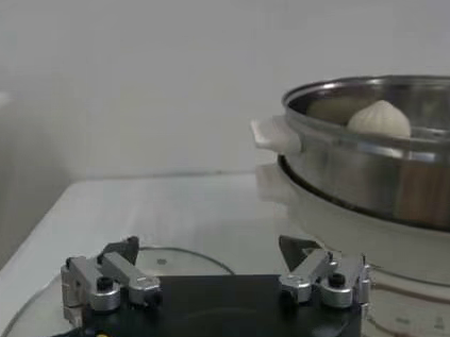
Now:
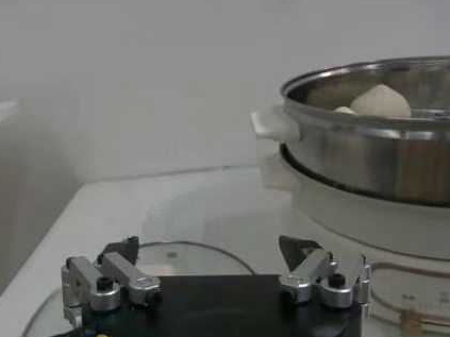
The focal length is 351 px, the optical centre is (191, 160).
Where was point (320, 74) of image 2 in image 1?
[323, 86]
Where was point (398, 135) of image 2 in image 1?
[401, 155]
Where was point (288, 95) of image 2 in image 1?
[289, 105]
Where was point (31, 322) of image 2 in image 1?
[12, 323]
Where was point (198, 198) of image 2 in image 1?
[190, 203]
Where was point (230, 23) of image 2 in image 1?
[233, 28]
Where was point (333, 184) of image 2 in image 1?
[333, 200]
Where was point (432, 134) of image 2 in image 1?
[435, 156]
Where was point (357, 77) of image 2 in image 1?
[360, 91]
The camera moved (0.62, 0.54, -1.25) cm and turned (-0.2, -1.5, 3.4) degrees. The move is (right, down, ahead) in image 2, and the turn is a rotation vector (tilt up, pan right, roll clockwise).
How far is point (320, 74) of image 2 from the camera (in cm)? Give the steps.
Same point in image 1: (323, 86)
Lens distortion: small
With the camera's turn undone = (323, 86) rotated by (0.2, 1.5, -3.4) degrees = (329, 76)
Shift in x = 329 - 320 = 9 px, too small to triangulate
Estimated depth ≈ 47.0 cm
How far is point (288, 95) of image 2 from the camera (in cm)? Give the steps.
Same point in image 1: (289, 105)
Lens distortion: small
With the camera's turn undone = (289, 105) rotated by (0.2, 1.5, -3.4) degrees = (296, 97)
Shift in x = 296 - 288 = 8 px, too small to triangulate
Estimated depth ≈ 40.8 cm
